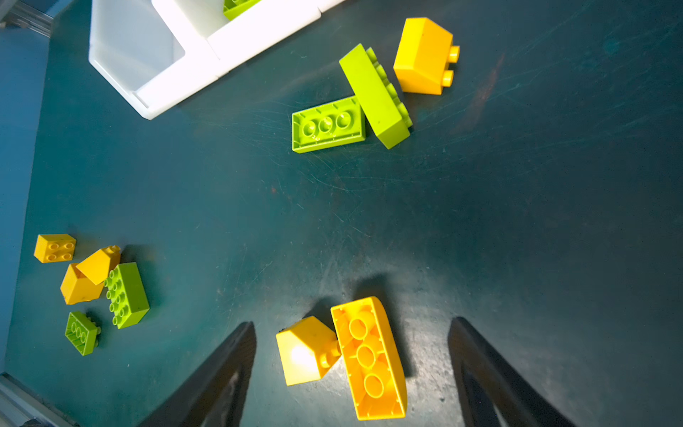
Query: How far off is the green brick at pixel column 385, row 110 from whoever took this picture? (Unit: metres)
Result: 0.160 metres
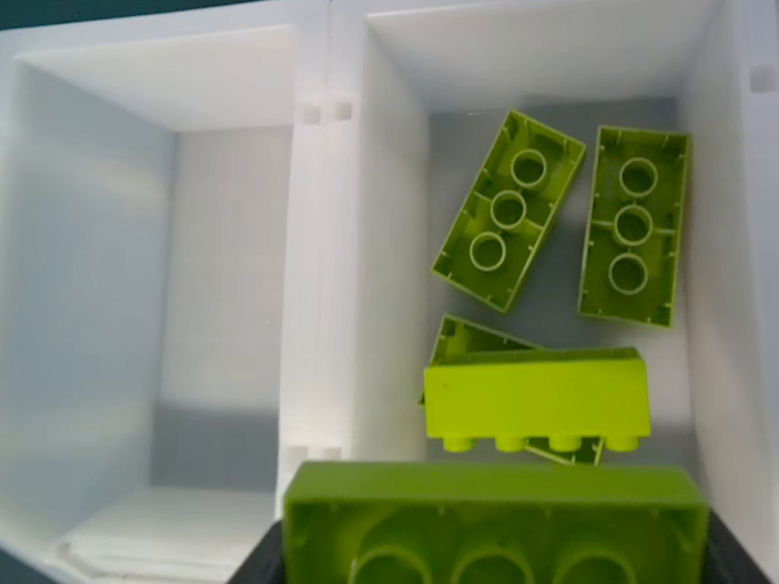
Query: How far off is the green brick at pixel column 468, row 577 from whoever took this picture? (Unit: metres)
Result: 0.079 metres
